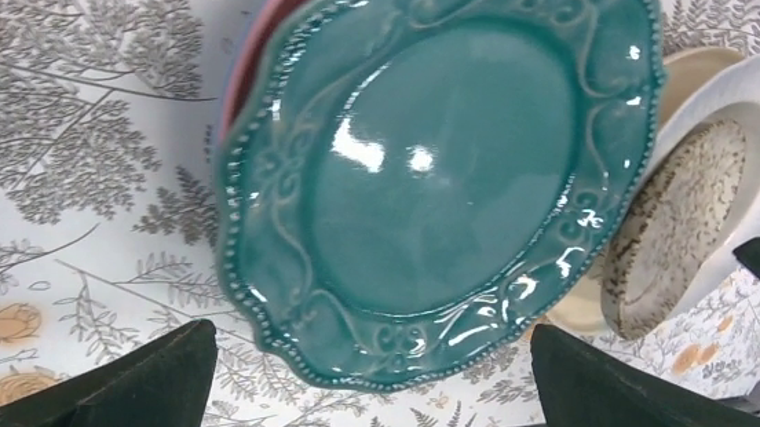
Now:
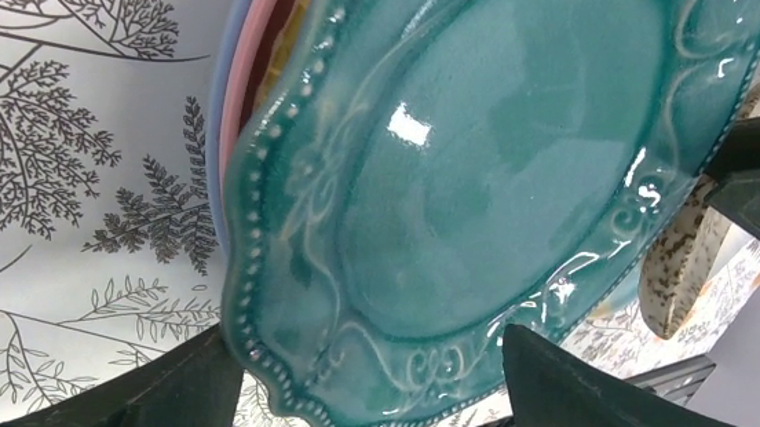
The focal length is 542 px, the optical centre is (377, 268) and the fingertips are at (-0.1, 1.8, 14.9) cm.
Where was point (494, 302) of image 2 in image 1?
[453, 292]
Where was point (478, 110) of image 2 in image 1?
[413, 135]
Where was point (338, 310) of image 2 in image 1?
[309, 277]
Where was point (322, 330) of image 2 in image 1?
[294, 289]
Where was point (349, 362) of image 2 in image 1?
[320, 321]
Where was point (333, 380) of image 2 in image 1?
[306, 332]
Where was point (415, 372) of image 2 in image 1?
[381, 341]
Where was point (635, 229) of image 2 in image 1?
[579, 238]
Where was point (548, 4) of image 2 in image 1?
[458, 60]
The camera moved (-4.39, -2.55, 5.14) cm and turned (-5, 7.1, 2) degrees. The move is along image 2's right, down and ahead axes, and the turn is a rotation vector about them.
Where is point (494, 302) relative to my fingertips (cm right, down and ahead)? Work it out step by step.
Same point in image 1: (453, 292)
Lens distortion: small
With the camera's turn undone = (453, 292) rotated by (5, -7.1, -2) degrees = (385, 243)
Shift in x = 385 − 494 = -109 px
Pixels from centre = 385 − 377 = 8 px
Depth = (focal length × move right − pixels from centre × move ahead) / shift = (542 × (-4.39) − 8 × 5.14) / (-109) = (-2379.38 − 41.12) / (-109) = -2420.5 / (-109) = 22.2 cm
Right of the camera = (x − centre x) × depth / focal length = (494 − 377) × 22.2 / 542 = 4.8 cm
Down from the camera = (y − centre y) × depth / focal length = (302 − 268) × 22.2 / 542 = 1.4 cm
From the fingertips = (right, down, depth) − fingertips = (4.8, 1.4, 22.2) − (-0.1, 1.8, 14.9) = (4.9, -0.4, 7.3) cm
Between the fingers? no
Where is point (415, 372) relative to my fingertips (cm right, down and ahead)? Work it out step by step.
Same point in image 1: (381, 341)
Lens distortion: small
With the camera's turn undone = (381, 341) rotated by (5, -7.1, -2) degrees = (315, 295)
Shift in x = 315 − 415 = -100 px
Pixels from centre = 315 − 377 = -62 px
Depth = (focal length × move right − pixels from centre × move ahead) / shift = (542 × (-4.39) − (-62) × 5.14) / (-100) = (-2379.38 − (-318.68)) / (-100) = -2060.7 / (-100) = 20.6 cm
Right of the camera = (x − centre x) × depth / focal length = (415 − 377) × 20.6 / 542 = 1.4 cm
Down from the camera = (y − centre y) × depth / focal length = (372 − 268) × 20.6 / 542 = 4.0 cm
From the fingertips = (right, down, depth) − fingertips = (1.4, 4.0, 20.6) − (-0.1, 1.8, 14.9) = (1.5, 2.2, 5.7) cm
Between the fingers? no
